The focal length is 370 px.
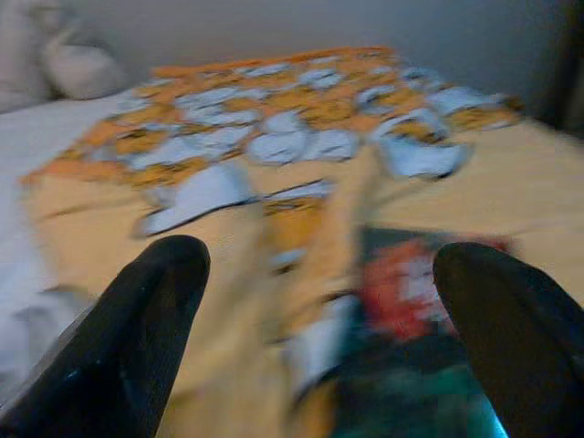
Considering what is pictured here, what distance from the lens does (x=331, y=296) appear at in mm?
275

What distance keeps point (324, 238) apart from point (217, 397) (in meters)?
0.17

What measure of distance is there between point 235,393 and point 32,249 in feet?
1.15

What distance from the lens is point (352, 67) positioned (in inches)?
39.51

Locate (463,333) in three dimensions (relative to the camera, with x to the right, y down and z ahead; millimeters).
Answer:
(43, 29, 92)

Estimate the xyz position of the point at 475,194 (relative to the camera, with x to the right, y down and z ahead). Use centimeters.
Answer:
(19.9, -2.4, 39.9)

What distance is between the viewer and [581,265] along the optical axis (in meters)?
0.30

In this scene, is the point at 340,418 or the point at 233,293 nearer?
the point at 340,418

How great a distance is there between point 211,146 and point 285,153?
0.15m

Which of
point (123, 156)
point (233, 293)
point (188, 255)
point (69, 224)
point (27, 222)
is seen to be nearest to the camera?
point (188, 255)

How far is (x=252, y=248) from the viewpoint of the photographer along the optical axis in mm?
297

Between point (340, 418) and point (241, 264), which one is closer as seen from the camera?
point (340, 418)

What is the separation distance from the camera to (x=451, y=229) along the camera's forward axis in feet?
1.16

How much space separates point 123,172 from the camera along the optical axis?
57.4 cm

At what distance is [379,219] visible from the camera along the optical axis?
374 mm

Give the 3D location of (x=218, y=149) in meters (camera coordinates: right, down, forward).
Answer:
(-0.124, -0.113, 0.617)

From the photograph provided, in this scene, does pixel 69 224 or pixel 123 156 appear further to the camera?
pixel 123 156

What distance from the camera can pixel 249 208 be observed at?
334mm

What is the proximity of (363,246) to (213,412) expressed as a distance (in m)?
0.18

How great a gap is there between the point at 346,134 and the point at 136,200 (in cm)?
33.1

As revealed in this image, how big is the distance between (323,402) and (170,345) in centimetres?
17.4

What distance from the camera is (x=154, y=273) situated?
7.6 centimetres

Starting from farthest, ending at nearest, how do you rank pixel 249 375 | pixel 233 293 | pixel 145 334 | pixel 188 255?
pixel 233 293, pixel 249 375, pixel 188 255, pixel 145 334
